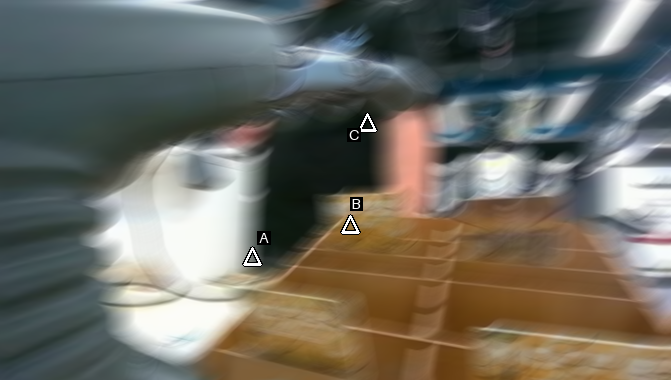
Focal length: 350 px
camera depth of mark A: 71.7 centimeters
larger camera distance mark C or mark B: mark C
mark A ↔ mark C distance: 35.9 centimeters
